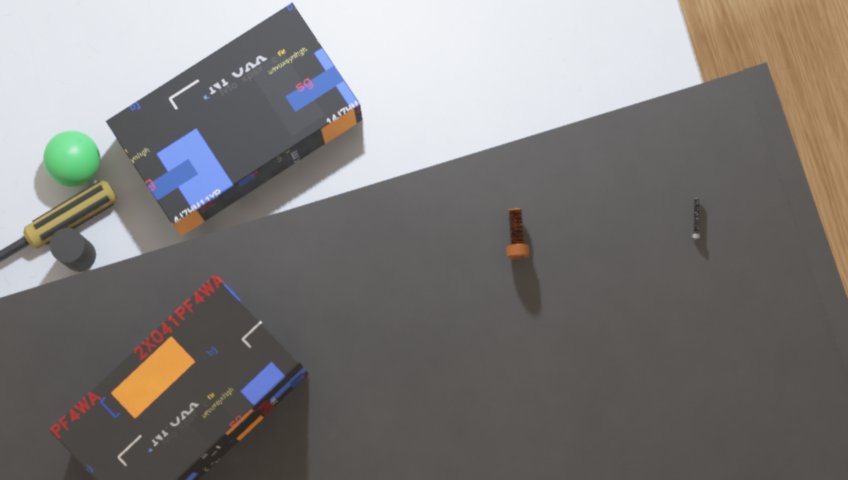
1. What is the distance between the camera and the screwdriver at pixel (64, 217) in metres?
1.52 m
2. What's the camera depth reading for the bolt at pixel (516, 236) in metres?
1.12 m
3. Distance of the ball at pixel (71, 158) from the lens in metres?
1.50 m
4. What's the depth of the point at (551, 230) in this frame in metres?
1.13 m
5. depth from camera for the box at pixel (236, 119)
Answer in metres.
1.49 m
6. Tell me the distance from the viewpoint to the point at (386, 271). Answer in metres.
1.13 m
